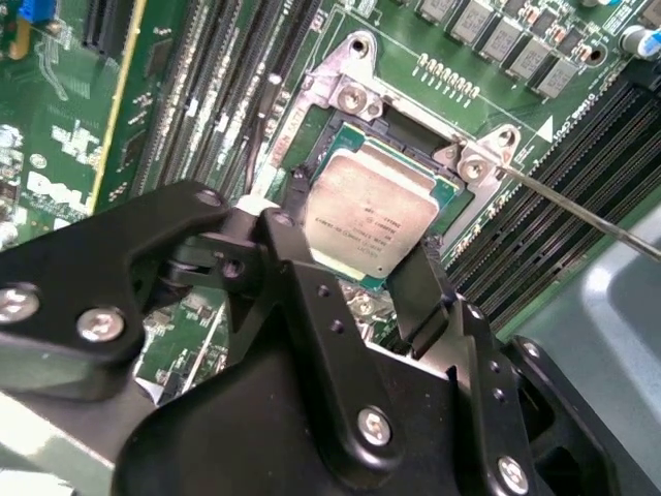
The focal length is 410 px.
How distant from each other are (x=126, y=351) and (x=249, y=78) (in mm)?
94

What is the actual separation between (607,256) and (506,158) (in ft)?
0.201

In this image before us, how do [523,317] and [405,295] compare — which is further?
[523,317]

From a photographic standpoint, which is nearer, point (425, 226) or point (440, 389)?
point (440, 389)

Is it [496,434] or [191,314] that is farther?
[191,314]

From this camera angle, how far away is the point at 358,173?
13.4cm

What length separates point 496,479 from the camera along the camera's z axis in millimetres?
64

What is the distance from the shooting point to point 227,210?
10.9 centimetres

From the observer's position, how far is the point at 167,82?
4.94 inches

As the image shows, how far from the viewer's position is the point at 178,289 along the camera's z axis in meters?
0.101

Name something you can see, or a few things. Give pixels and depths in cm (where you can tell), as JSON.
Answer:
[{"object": "thin locking lever", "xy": [578, 207]}, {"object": "cpu", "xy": [371, 219], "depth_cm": 14.3}]

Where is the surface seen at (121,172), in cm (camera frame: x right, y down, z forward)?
(-6.4, -2.3, 12.6)

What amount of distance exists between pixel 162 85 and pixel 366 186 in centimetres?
7.1

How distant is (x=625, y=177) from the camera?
0.136 m

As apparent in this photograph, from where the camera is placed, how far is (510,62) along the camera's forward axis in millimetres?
116

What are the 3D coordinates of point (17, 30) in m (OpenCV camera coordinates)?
(-0.087, -0.060, 0.113)

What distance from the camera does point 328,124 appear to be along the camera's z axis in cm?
13.2

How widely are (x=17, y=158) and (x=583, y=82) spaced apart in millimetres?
192
